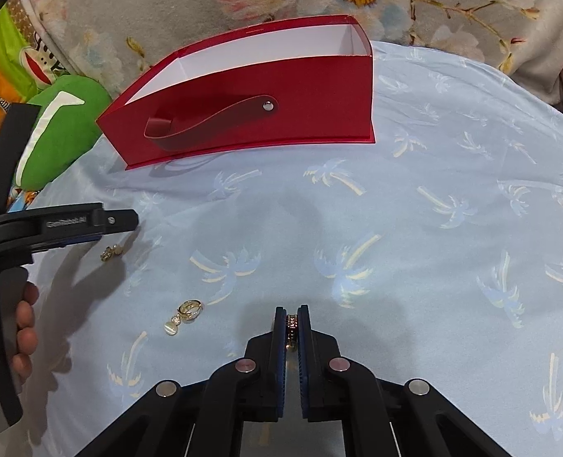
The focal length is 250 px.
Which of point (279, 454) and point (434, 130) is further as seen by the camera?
point (434, 130)

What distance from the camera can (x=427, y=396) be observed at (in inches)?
2.00

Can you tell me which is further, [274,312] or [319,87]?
[319,87]

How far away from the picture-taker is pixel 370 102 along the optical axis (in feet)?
0.66

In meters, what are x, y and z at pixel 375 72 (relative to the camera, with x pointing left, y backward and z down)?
(-0.145, -0.336, -0.255)

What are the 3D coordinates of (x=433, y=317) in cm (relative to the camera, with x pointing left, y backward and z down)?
(-8.3, -11.5, 4.7)

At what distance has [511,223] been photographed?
142 mm

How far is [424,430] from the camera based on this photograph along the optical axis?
4.0 cm

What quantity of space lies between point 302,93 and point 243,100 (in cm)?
5.4

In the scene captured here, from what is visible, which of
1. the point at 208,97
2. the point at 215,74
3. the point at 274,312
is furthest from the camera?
the point at 208,97

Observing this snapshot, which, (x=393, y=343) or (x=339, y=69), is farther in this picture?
(x=339, y=69)

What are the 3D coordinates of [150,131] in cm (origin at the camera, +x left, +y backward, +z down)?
(13.8, -23.1, -10.5)

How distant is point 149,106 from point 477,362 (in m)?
0.35

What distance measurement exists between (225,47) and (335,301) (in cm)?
45.4

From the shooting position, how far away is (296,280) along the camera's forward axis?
0.487ft

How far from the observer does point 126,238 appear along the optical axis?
207 mm

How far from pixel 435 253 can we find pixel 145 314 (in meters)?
0.20

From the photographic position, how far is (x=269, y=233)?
17.6 cm

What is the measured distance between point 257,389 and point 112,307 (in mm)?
157

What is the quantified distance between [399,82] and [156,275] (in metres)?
0.40

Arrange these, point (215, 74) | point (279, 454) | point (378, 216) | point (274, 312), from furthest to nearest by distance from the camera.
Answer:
point (215, 74)
point (378, 216)
point (274, 312)
point (279, 454)

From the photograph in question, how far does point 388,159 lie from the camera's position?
0.21 meters

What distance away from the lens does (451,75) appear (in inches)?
11.83
